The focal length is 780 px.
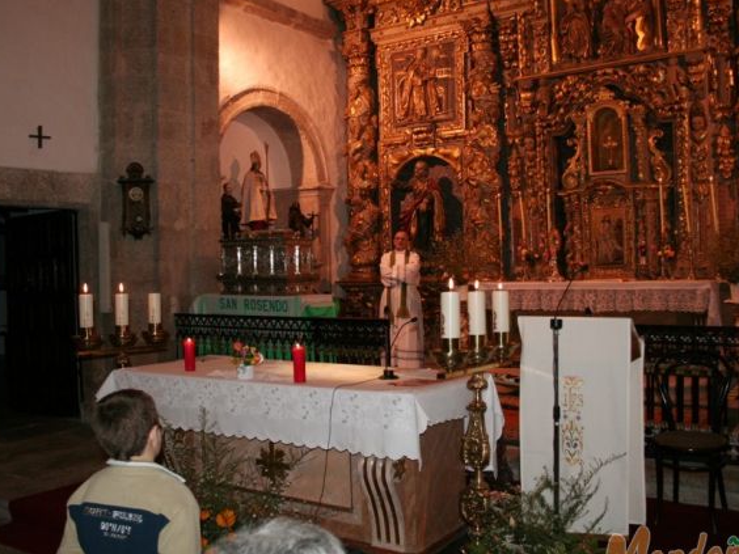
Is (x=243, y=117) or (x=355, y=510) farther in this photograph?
(x=243, y=117)

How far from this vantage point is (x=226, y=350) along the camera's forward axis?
366 inches

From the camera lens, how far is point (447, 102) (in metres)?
14.2

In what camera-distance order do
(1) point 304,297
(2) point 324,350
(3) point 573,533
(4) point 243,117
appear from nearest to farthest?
1. (3) point 573,533
2. (2) point 324,350
3. (1) point 304,297
4. (4) point 243,117

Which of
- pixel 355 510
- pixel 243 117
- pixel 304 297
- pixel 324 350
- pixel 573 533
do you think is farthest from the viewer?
pixel 243 117

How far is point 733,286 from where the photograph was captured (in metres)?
9.68

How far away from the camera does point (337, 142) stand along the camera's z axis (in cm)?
1517

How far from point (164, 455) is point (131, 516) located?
3287mm

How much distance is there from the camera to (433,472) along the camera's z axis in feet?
15.3

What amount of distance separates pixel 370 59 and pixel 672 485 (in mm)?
10953

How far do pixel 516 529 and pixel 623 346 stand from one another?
1.17 metres

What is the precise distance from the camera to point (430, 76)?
14324 mm

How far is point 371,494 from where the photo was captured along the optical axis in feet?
15.0

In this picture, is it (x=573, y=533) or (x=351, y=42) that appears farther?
(x=351, y=42)

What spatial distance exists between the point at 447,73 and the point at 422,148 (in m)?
1.42

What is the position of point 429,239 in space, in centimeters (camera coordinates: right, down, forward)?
(109, -70, 1441)

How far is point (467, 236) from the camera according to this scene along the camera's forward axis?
44.7ft

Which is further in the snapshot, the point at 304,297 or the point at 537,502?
the point at 304,297

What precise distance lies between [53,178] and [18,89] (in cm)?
109

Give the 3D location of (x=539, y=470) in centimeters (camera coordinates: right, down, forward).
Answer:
(97, 111, 453)

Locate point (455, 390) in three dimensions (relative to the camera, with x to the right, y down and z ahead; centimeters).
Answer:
(50, 66, 457)

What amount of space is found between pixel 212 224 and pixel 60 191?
6.95 ft

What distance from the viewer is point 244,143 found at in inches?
590
